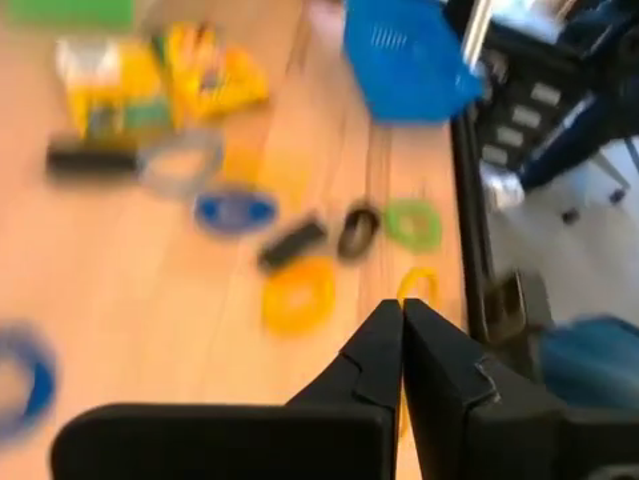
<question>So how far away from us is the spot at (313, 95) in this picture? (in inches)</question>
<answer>17.4 in</answer>
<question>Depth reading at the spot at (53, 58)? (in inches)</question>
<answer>14.8 in</answer>
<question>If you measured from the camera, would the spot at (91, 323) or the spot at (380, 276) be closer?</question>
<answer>the spot at (91, 323)</answer>
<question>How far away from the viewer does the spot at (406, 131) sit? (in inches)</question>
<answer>17.7 in</answer>
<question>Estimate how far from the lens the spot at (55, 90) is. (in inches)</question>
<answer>14.1 in</answer>
